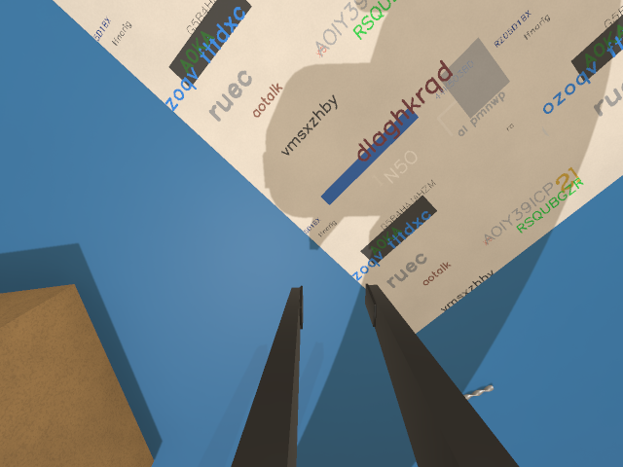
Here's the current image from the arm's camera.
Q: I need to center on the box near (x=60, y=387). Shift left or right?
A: Left.
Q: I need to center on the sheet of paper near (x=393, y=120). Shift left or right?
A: Right.
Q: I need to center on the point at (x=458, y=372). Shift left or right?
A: Right.
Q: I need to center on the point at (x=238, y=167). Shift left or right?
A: Left.
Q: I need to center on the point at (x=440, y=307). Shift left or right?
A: Right.
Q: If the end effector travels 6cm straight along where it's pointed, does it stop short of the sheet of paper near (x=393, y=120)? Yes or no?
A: No.
